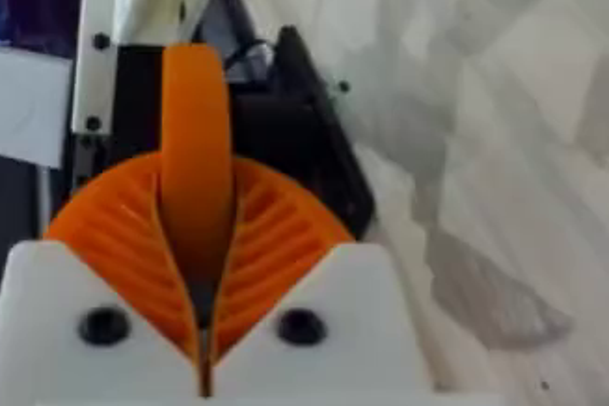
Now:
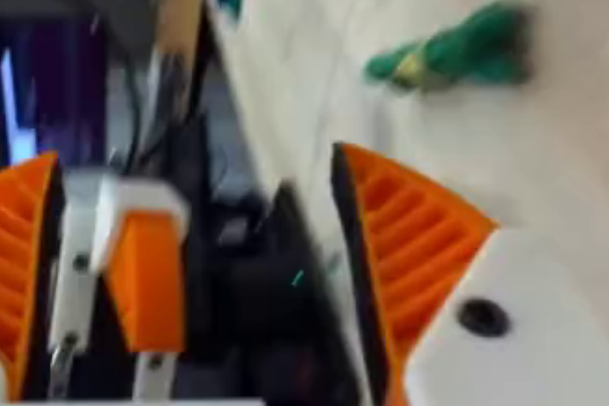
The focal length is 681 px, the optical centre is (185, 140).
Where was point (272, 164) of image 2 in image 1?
[271, 14]
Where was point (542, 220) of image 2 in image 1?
out of view
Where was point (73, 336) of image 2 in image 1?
[100, 124]
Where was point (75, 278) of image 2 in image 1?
[102, 63]
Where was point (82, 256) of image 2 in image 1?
[109, 40]
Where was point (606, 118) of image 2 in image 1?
out of view
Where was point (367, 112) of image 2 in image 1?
out of view
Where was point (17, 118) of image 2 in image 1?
out of view
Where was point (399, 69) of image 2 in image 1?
out of view
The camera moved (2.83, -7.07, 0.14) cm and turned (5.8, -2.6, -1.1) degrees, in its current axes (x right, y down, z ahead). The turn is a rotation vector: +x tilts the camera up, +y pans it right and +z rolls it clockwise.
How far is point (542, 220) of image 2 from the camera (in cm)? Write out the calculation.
Same point in image 1: out of view, so can't triangulate
Depth by eye ≈ 27.1 cm
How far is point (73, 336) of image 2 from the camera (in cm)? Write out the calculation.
Same point in image 1: (100, 124)
Lens distortion: small
With the camera's turn undone = (100, 124) rotated by (-5.8, 2.6, 1.1) degrees = (131, 192)
Shift in y = 192 − 336 = -144 px
Pixels from centre = 192 − 140 = 52 px
Depth = (focal length × move down − pixels from centre × move ahead) / shift = (681 × (-7.07) − 52 × 0.14) / (-144) = (-4814.67 − 7.28) / (-144) = -4821.95 / (-144) = 33.5 cm
